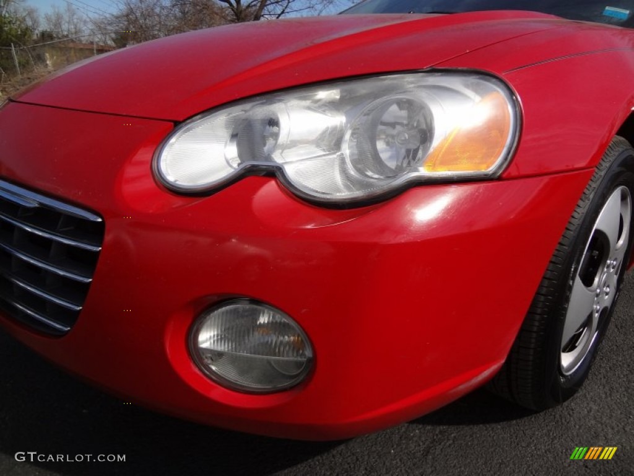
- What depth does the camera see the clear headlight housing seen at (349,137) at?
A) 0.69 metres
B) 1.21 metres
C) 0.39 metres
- B)
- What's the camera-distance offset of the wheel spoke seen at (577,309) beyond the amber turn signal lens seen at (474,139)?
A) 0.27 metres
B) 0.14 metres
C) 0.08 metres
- A)
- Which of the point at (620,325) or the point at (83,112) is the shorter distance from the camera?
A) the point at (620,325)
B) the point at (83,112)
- B)
